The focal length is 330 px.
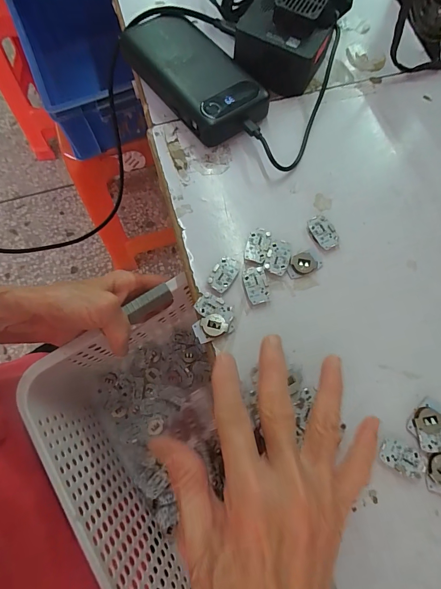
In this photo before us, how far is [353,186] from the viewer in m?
0.293

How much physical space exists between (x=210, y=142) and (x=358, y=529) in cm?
31.2

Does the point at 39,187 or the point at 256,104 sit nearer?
the point at 256,104

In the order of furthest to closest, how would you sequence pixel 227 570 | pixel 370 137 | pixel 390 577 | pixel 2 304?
1. pixel 370 137
2. pixel 2 304
3. pixel 390 577
4. pixel 227 570

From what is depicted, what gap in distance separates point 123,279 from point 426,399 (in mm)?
259

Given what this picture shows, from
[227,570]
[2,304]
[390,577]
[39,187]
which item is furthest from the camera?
[39,187]

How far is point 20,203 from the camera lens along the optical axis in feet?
4.021

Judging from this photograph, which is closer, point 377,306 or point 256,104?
point 377,306

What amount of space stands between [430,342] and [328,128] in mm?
209

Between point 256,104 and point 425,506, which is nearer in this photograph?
point 425,506

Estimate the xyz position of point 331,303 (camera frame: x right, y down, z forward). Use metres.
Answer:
(0.086, 0.007, 0.259)

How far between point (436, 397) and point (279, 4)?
34.6cm

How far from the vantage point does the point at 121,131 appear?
66.7 cm

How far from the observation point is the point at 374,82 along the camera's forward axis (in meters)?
0.333

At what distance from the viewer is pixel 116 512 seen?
32.4 cm

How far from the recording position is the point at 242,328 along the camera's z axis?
25.2 cm

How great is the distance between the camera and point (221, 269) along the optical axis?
10.25 inches

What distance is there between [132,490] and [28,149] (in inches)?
53.29

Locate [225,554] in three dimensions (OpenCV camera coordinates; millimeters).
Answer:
(2, 121, 155)

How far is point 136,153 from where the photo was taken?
708 millimetres

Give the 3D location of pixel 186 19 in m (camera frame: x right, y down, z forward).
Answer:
(-0.033, -0.268, 0.326)

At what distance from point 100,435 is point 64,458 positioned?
83 millimetres

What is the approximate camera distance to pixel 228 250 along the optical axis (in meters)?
0.269
